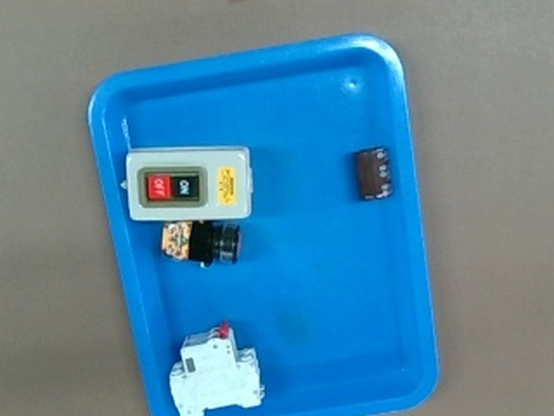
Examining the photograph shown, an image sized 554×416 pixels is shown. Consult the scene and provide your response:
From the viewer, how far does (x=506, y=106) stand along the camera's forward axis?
1.942ft

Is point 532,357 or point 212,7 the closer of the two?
point 212,7

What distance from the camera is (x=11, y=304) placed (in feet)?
2.008

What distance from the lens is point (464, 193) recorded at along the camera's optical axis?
0.602 m

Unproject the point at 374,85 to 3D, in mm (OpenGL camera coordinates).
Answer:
(83, 103, -580)

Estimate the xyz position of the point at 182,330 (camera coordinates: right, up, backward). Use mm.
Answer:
(-88, -114, -617)

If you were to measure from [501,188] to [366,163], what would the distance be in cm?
12.8

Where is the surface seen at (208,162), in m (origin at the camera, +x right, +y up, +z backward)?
(-0.055, 0.036, -0.544)

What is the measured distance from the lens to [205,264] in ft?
1.900

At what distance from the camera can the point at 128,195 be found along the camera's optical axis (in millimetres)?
547

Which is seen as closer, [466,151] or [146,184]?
[146,184]

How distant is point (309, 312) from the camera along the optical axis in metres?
0.616

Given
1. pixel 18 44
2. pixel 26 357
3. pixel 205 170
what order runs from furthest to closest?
pixel 26 357 > pixel 18 44 > pixel 205 170

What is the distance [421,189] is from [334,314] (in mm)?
137

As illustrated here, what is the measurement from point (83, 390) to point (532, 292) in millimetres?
430

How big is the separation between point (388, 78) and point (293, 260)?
178 millimetres

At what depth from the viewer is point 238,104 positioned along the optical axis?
0.589 metres

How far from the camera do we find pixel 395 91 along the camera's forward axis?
563 millimetres

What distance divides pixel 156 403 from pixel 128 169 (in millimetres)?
214

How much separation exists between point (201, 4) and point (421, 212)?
0.858 feet

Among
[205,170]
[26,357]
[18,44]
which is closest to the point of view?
[205,170]

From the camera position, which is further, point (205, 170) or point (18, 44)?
point (18, 44)

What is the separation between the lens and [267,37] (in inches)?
22.92
